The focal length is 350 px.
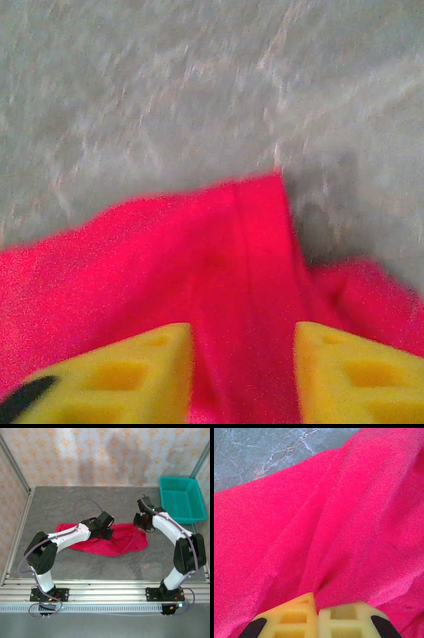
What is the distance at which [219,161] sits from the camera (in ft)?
0.616

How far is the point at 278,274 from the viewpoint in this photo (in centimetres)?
16.7

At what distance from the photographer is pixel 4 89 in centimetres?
22.8

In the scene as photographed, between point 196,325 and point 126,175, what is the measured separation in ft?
0.313

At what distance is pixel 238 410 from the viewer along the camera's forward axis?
15.9cm

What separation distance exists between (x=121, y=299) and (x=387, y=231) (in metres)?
0.139

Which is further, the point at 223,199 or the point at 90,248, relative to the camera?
the point at 90,248

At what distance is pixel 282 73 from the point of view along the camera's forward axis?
6.78 inches

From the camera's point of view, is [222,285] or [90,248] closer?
[222,285]

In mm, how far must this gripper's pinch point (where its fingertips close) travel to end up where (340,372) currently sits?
34

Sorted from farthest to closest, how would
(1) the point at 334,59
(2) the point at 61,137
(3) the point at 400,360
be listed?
1. (2) the point at 61,137
2. (1) the point at 334,59
3. (3) the point at 400,360

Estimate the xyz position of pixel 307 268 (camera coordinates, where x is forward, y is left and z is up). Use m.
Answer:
(0.177, -0.050, -0.029)

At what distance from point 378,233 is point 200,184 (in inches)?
3.82

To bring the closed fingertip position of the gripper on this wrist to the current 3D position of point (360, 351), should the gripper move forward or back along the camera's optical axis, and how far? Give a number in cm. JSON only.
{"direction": "back", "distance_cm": 2.3}

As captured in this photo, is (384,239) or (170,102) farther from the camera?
(170,102)

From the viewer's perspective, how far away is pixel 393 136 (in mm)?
158

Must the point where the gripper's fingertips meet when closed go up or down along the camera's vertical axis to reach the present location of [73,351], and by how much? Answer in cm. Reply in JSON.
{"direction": "down", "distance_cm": 3.9}

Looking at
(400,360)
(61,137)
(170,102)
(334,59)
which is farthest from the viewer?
(61,137)

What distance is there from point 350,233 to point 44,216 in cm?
18.6

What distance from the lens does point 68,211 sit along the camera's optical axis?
22.3cm

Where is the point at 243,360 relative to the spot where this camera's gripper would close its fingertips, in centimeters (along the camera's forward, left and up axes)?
(7.0, -0.6, -3.6)

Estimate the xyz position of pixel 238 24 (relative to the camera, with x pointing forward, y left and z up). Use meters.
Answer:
(0.177, -0.014, 0.097)

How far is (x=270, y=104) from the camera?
0.577ft

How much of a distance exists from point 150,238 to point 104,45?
115 mm

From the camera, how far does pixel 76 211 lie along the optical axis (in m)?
0.221

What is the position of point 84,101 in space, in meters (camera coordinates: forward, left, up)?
(0.211, 0.075, 0.066)

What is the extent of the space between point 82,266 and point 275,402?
4.83 inches
